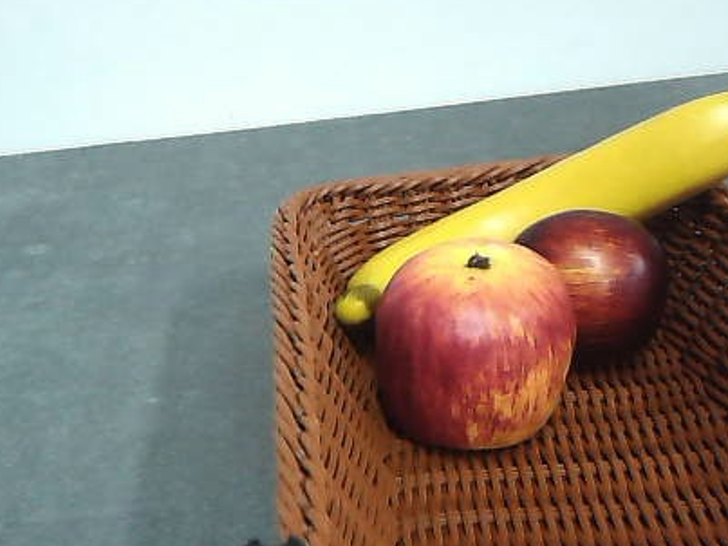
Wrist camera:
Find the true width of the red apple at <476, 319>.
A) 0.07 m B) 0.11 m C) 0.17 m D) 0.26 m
A
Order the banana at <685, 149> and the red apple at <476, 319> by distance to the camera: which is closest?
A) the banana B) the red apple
B
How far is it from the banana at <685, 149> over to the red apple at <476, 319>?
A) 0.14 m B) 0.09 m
A
